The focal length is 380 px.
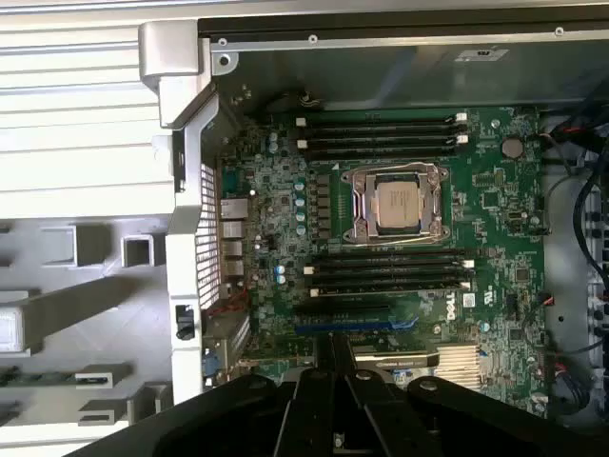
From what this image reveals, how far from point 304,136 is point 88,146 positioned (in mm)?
223

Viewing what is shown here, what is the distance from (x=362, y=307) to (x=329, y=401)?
0.271 meters

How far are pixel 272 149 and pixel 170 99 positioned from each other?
0.487 feet

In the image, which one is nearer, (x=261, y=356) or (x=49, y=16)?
(x=261, y=356)

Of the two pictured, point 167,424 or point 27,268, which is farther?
point 27,268

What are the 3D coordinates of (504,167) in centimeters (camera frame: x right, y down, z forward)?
(19.1, -6.3, 35.4)

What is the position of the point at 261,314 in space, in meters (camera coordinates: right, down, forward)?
(-0.041, 0.078, 0.360)

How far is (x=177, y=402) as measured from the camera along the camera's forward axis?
0.683 ft

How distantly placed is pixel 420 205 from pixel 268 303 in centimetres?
17.1

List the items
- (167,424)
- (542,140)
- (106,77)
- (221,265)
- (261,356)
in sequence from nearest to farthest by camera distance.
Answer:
1. (167,424)
2. (261,356)
3. (221,265)
4. (542,140)
5. (106,77)

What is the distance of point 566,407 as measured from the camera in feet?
1.178

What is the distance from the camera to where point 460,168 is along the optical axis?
13.98 inches

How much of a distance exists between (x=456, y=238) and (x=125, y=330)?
33.8cm

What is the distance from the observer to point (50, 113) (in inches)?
14.89

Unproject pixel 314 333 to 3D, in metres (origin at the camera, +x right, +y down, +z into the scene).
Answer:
(0.010, 0.092, 0.342)

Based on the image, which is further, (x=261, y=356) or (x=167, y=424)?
(x=261, y=356)

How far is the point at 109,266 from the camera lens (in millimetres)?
372

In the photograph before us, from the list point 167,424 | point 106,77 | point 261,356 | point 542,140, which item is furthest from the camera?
point 106,77

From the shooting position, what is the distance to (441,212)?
1.162 ft

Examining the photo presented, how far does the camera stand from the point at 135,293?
373 mm

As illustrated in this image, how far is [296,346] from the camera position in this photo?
0.314 meters

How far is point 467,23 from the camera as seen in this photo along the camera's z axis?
8.72 inches

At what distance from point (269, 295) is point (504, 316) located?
22.7cm
